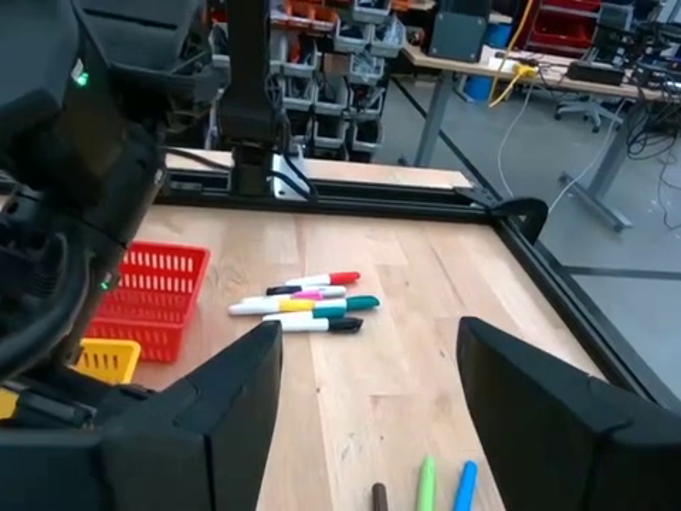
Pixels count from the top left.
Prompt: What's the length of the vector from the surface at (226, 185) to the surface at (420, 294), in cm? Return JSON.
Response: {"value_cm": 31.2}

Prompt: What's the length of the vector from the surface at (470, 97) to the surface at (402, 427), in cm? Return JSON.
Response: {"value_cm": 443.5}

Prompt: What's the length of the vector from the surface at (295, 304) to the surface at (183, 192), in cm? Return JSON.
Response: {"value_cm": 24.9}

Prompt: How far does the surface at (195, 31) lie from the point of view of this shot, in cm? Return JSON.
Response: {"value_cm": 22.6}

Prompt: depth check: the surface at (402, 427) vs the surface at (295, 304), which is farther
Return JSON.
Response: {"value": "surface at (295, 304)"}

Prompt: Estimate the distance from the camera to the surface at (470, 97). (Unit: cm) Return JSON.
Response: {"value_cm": 434.5}

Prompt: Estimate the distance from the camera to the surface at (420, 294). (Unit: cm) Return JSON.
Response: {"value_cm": 53.7}

